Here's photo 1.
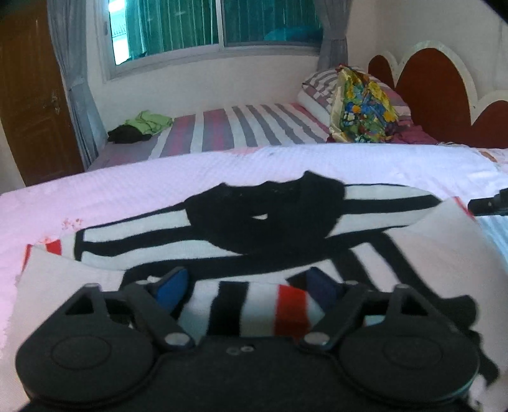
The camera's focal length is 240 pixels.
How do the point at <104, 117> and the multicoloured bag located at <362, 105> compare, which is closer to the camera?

The multicoloured bag located at <362, 105>.

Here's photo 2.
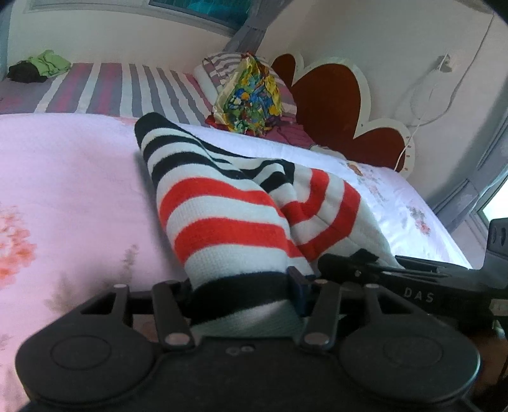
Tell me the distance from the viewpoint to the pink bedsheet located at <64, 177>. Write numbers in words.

Nineteen centimetres.

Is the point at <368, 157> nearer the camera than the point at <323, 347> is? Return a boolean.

False

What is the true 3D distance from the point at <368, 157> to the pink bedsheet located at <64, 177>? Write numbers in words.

One hundred thirty-three centimetres.

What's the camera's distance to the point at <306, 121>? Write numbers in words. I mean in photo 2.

One hundred forty-eight centimetres.

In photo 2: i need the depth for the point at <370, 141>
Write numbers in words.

One hundred fifteen centimetres.

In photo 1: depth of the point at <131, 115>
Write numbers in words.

One hundred forty-four centimetres.

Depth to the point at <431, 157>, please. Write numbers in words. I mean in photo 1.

Thirty-two centimetres.

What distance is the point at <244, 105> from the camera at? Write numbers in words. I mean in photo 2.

One hundred eighteen centimetres.

